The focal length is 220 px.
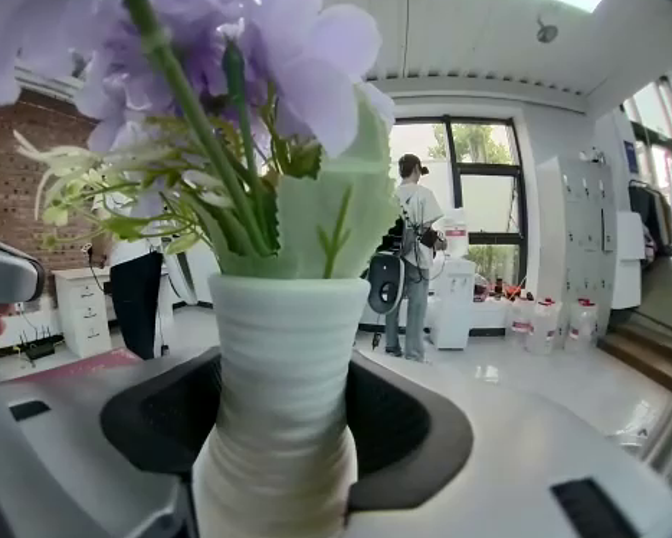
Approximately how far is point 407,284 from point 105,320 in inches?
102.21

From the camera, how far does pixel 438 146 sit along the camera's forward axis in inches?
93.36

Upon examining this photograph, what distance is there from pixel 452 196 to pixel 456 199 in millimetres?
60

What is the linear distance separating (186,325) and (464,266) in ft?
9.766

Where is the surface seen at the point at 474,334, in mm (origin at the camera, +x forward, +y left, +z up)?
(2265, -1528, -723)

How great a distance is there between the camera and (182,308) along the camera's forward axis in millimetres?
2669

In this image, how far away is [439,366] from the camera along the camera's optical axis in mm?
1739

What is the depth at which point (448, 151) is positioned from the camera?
7.684 ft

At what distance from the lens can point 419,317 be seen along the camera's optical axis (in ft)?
5.445

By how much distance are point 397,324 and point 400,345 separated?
0.294 metres

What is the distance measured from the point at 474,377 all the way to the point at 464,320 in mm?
557

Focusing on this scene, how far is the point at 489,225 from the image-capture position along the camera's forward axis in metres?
2.448

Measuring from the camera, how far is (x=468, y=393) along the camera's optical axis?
1.374 metres

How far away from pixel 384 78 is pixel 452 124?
3.282ft

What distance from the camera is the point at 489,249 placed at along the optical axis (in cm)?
250.2

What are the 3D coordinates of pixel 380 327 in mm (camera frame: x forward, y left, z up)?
(2338, -482, -619)

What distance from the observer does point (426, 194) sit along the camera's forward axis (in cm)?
154.0

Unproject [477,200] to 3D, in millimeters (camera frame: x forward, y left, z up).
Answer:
(2417, -1724, 774)
